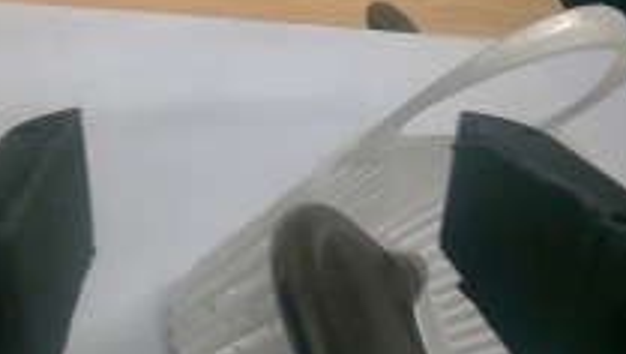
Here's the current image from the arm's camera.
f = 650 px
If I'm looking through this camera, how far away is the spot at pixel 426,178? Answer in inches. Answer in JSON.
Answer:
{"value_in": 8.6}
distance from camera to the spot at pixel 181,205? Answer in inches. Answer in JSON.
Answer:
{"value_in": 9.5}
Pick the nearer of the spot at pixel 217,49 and the spot at pixel 235,259. Answer in JSON.
Answer:
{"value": "spot at pixel 235,259"}
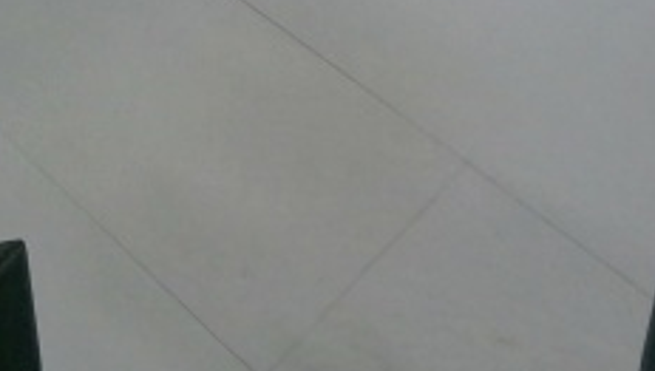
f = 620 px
If I'm looking through this camera, how far away is the spot at pixel 384,312? Answer in inches. Answer in JSON.
Answer:
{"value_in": 6.8}
distance from camera to the spot at pixel 194,256? Answer in inches. Answer in JSON.
Answer:
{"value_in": 6.9}
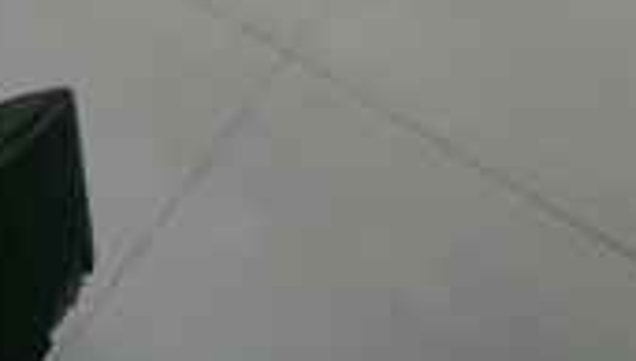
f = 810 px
If I'm looking through this camera, how far away is the spot at pixel 351,195? Answer in inches. Answer in JSON.
Answer:
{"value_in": 7.0}
distance from camera to the spot at pixel 35,57? Answer in inches. Answer in JSON.
Answer:
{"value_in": 8.0}
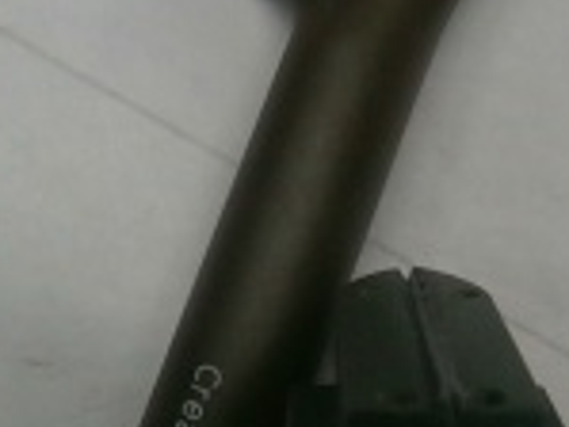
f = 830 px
If I'm looking through this camera, how far away is the spot at pixel 567,257? Answer in inches. Answer in JSON.
Answer:
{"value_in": 4.5}
distance from camera to the spot at pixel 360,238? Answer in inches. Answer in JSON.
Answer:
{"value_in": 4.0}
